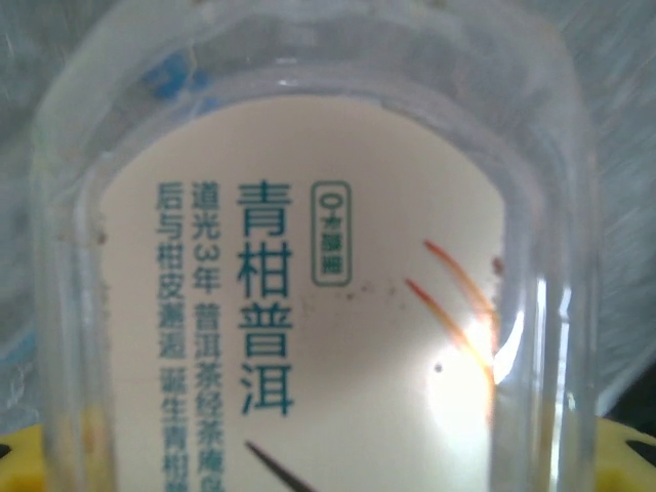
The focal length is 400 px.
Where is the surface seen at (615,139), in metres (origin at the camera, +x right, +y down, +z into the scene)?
(0.187, -0.068, 0.255)

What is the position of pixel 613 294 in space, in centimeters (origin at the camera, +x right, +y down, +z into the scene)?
(17.9, 2.9, 24.6)

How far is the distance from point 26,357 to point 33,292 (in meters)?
0.03

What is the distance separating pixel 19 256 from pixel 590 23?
35.8 cm

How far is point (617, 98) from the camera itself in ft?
0.84

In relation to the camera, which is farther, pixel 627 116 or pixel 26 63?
pixel 627 116

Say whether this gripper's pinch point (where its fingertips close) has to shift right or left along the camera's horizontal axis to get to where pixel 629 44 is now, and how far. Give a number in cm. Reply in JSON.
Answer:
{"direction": "right", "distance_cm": 20.0}

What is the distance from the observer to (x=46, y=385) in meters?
0.18

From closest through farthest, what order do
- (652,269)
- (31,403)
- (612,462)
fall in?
(612,462) → (31,403) → (652,269)

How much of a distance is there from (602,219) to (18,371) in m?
0.33

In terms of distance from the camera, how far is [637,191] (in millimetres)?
255

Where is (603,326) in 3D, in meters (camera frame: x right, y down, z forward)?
(0.170, 0.048, 0.243)

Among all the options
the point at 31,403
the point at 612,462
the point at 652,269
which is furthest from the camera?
the point at 652,269

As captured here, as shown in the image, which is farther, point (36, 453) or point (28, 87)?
point (28, 87)

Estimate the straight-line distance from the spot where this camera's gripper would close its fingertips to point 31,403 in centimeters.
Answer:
17.2

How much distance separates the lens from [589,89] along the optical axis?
0.26 meters

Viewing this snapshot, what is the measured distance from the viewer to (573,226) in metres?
0.24

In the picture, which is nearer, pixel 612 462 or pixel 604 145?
pixel 612 462

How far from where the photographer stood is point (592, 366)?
0.776 ft

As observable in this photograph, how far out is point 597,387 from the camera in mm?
236

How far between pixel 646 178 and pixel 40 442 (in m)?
0.33

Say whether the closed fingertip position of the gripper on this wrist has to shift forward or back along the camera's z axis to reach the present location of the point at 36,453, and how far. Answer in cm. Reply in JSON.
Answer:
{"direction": "back", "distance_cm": 3.2}

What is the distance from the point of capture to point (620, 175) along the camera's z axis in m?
0.25

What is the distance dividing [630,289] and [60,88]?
34.3cm

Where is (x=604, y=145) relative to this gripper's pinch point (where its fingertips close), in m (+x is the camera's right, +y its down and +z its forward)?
(0.177, -0.099, 0.160)

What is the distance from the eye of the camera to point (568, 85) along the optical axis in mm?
252
